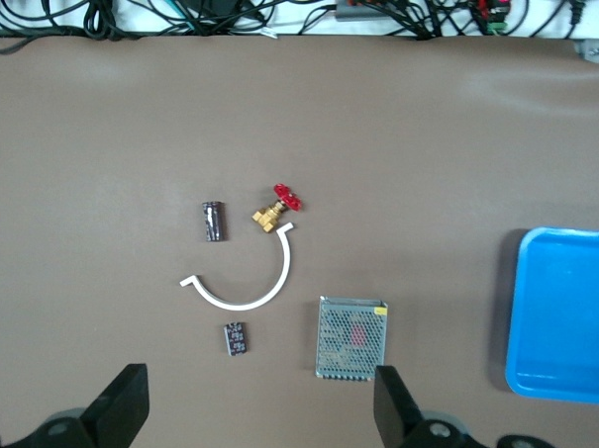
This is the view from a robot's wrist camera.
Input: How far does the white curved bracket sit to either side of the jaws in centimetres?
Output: Left: 6.6 cm
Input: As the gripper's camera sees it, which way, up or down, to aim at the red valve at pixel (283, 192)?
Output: Up
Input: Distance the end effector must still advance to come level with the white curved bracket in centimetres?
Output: 43.1 cm
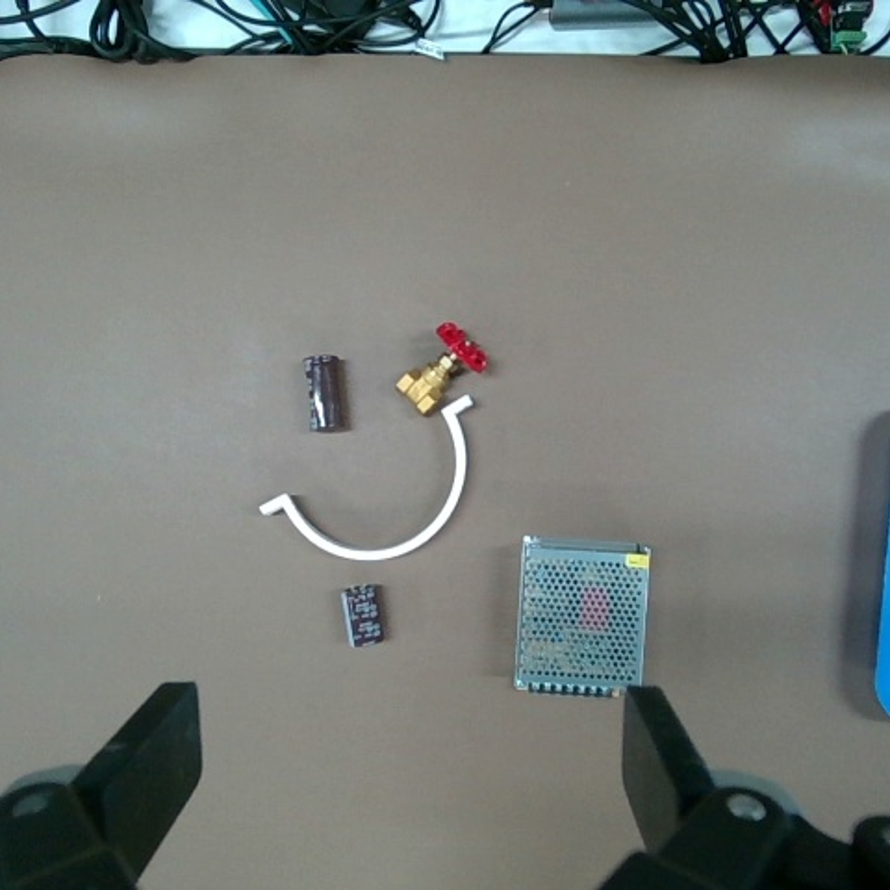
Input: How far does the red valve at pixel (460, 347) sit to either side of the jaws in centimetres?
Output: Right: 1.3 cm
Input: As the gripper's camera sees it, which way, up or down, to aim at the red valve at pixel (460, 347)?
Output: Up
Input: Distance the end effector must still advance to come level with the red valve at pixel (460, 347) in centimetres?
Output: 43.1 cm
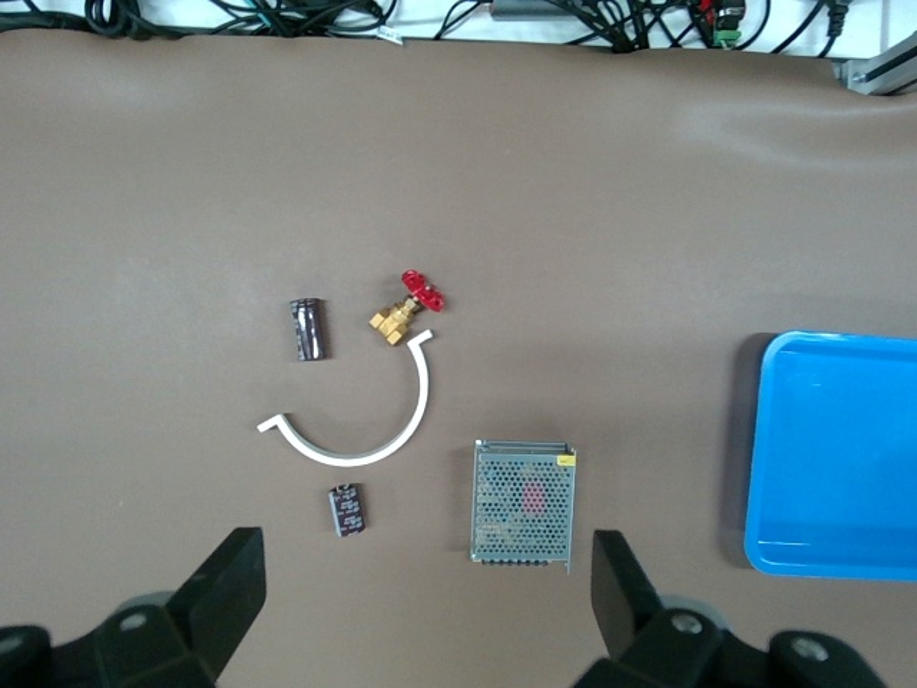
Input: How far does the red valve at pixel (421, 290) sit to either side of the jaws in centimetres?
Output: Left: 3.1 cm
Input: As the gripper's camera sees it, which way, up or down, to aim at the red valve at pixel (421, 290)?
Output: Up
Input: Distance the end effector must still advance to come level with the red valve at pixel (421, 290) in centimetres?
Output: 39.2 cm
